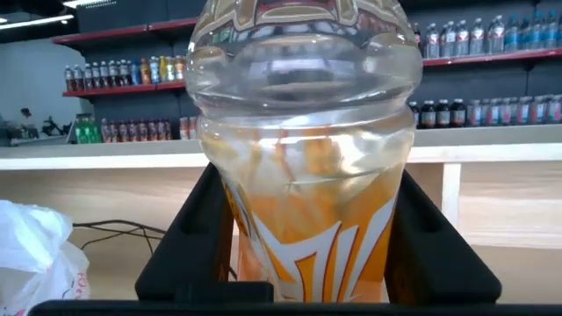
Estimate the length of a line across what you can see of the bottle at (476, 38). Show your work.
Real span ≈ 17.7 cm
Edge pixels: (476, 55), (478, 18)
Span in pixels = √((478 − 476)² + (55 − 18)²) = 37 px
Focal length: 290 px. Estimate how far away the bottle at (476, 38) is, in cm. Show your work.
Depth = focal length × real span ÷ span in pixels = 290 × 17.7 ÷ 37 = 138.7 cm
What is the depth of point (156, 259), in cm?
7.0
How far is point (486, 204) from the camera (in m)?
0.402
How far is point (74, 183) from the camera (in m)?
0.552
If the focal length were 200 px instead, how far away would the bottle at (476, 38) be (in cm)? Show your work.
Depth = focal length × real span ÷ span in pixels = 200 × 17.7 ÷ 37 = 95.7 cm
